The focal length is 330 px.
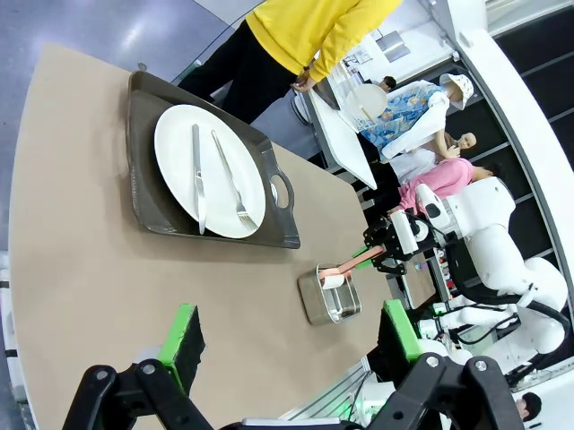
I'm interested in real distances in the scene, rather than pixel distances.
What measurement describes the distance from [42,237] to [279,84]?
106.0 centimetres

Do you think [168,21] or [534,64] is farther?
[534,64]

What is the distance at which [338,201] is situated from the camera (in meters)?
1.068

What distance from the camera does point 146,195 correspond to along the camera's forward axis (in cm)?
41.9

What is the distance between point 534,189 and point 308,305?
4468 millimetres

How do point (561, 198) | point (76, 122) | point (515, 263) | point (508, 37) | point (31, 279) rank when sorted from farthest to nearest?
point (508, 37) → point (561, 198) → point (515, 263) → point (76, 122) → point (31, 279)

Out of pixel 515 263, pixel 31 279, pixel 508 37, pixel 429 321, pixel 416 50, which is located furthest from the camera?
pixel 416 50

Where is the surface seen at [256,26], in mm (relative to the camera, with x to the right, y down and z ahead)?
(-111, -702, 1033)

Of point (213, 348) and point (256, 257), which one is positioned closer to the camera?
point (213, 348)

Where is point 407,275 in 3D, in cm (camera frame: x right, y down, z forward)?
(82.5, 37.8, 209.9)

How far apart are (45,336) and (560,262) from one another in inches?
194.47

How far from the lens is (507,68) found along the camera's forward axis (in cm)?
367.8

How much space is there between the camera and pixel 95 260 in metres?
0.321

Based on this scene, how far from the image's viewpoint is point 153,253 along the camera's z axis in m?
0.397

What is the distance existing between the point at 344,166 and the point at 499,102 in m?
3.922

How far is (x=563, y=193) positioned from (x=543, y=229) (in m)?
0.591

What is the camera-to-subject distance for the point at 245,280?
1.733 ft

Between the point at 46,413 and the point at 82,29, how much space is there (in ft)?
6.310

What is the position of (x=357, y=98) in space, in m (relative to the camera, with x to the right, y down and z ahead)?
(0.447, -0.765, 1.929)

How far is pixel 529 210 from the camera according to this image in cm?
362.3

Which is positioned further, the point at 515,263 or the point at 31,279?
the point at 515,263

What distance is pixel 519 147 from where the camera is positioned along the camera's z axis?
142.04 inches

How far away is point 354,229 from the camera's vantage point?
1093 mm
